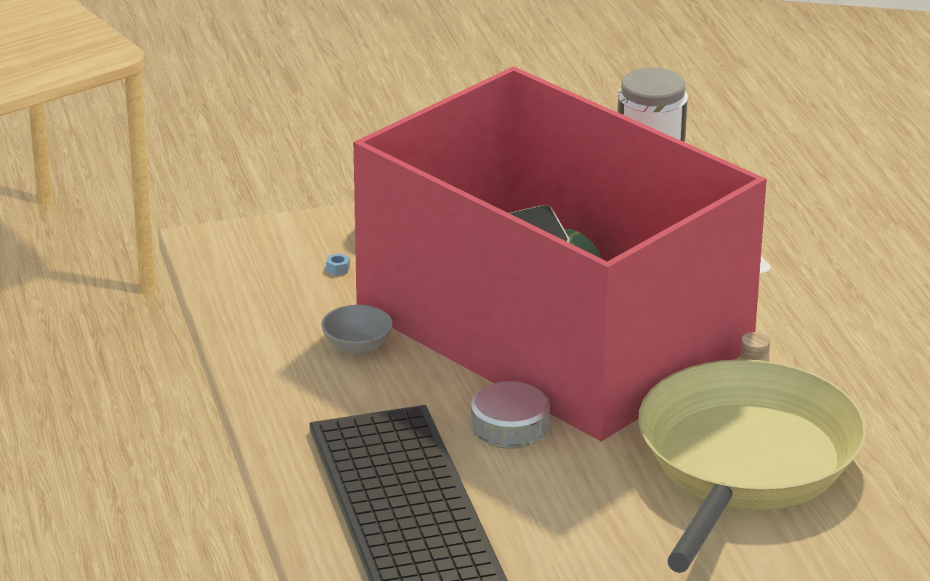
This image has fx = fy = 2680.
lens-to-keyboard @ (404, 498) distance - 2.77 metres
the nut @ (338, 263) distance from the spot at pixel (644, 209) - 0.37 metres
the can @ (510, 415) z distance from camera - 2.87 metres
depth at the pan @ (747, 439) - 2.88 metres
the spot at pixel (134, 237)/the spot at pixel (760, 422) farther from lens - The spot at pixel (134, 237)
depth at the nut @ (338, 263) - 3.17 metres
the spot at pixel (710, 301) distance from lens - 2.94 metres
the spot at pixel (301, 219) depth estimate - 3.28 metres
